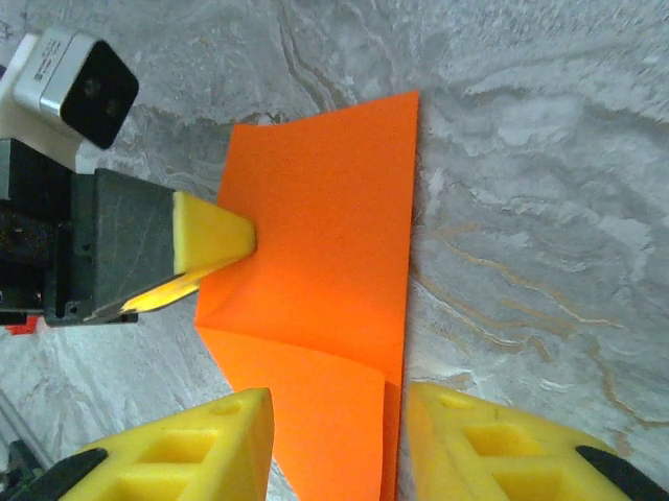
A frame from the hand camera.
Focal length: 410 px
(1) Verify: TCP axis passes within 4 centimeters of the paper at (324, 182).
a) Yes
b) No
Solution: a
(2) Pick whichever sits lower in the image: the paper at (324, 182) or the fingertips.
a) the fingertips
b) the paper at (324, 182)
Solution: a
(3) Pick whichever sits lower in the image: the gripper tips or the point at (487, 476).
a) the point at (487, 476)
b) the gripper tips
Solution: a
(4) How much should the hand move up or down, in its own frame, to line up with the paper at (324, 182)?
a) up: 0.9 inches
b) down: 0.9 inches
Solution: a
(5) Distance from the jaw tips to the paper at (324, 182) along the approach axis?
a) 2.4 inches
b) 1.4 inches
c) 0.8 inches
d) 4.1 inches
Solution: d
